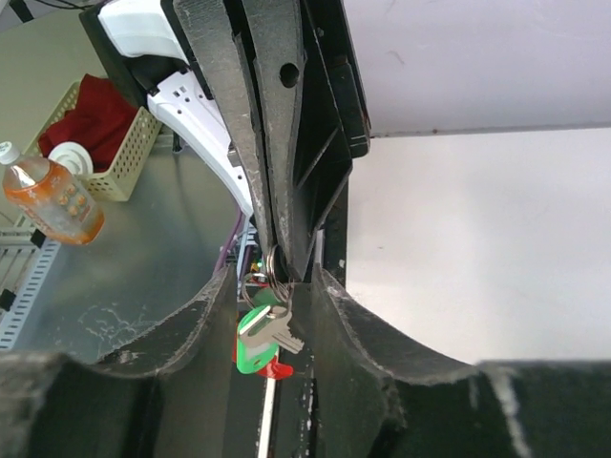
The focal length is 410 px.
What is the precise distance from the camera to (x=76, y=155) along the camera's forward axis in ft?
2.38

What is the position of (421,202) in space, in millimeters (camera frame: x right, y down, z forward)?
(180, -41, 657)

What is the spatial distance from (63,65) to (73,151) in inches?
18.69

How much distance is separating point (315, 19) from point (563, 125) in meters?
0.76

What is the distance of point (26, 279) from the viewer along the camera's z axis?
0.66m

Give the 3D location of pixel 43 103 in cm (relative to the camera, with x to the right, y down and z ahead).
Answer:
(-74.5, -35.7, 111.3)

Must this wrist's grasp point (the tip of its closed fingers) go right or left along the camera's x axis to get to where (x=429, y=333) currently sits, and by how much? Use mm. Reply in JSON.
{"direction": "right", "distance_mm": 170}

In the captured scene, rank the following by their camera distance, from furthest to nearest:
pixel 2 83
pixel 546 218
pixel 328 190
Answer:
1. pixel 2 83
2. pixel 546 218
3. pixel 328 190

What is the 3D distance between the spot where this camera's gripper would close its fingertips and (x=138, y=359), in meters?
0.08

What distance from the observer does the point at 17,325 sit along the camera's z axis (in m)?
0.61

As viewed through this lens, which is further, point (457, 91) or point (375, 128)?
point (375, 128)

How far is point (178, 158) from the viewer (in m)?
0.78

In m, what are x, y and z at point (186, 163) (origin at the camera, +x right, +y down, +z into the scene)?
(-0.226, -0.124, 0.768)

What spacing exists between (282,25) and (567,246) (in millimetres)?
576

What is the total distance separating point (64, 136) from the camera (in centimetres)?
74.6

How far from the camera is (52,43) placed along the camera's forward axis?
1001 mm

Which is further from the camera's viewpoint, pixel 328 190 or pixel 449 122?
pixel 449 122

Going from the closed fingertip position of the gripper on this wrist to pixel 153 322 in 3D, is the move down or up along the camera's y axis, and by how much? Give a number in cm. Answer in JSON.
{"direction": "down", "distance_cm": 11.9}

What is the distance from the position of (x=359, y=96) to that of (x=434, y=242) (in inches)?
18.02

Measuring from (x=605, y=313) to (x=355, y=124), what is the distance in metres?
0.50

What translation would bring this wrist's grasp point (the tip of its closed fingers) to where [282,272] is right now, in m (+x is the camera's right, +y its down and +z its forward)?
(0.002, 0.000, 0.015)

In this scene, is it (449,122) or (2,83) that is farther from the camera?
(2,83)

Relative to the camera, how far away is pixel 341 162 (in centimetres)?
20.4

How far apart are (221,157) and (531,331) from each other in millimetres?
438

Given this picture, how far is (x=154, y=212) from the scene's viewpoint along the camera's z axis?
0.71 meters

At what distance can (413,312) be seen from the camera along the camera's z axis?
1.831 ft

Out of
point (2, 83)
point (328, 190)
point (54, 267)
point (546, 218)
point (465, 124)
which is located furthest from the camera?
point (2, 83)
